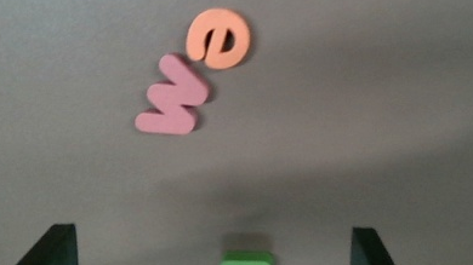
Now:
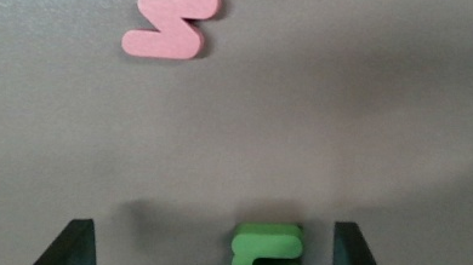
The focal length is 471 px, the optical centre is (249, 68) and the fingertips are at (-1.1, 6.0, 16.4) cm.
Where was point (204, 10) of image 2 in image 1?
[197, 99]
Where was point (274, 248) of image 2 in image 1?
out of view
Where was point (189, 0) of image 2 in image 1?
[186, 92]
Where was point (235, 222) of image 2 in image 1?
[221, 250]
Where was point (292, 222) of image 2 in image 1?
[265, 250]
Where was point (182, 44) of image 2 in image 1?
[181, 123]
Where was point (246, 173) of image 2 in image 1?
[230, 214]
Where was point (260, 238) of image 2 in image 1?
[240, 264]
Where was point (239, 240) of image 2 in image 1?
out of view
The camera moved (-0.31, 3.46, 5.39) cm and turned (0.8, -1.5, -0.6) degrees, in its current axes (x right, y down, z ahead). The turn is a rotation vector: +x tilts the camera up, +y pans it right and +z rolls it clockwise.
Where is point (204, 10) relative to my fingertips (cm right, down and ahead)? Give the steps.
Same point in image 1: (197, 99)
Lens distortion: small
Without the rotation = (197, 99) rotated by (-0.8, 1.5, 0.6) degrees = (209, 105)
Shift in y = 105 - 10 = 95 px
Pixels from centre = 105 - 68 = 37 px
Depth = (focal length * move down - pixels from centre * move ahead) / shift = (471 * 3.46 - 37 * 5.39) / 95 = (1629.66 - 199.43) / 95 = 1430.23 / 95 = 15.1 cm
Right of the camera = (x - centre x) * depth / focal length = (204 - 249) * 15.1 / 471 = -1.4 cm
Down from the camera = (y - centre y) * depth / focal length = (10 - 68) * 15.1 / 471 = -1.9 cm
Offset = (right, down, depth) - fingertips = (-1.4, -1.9, 15.1) - (-1.1, 6.0, 16.4) = (-0.3, -7.9, -1.3) cm
Between the fingers? no
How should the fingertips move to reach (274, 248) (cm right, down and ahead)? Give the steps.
Same point in image 1: out of view, so can't triangulate
Estimated depth ~ 15.7 cm
Right of the camera = (x - centre x) * depth / focal length = (274 - 249) * 15.7 / 471 = 0.8 cm
Down from the camera = (y - centre y) * depth / focal length = (248 - 68) * 15.7 / 471 = 6.0 cm
Offset = (right, down, depth) - fingertips = (0.8, 6.0, 15.7) - (-1.1, 6.0, 16.4) = (1.9, 0.0, -0.7) cm
Between the fingers? yes
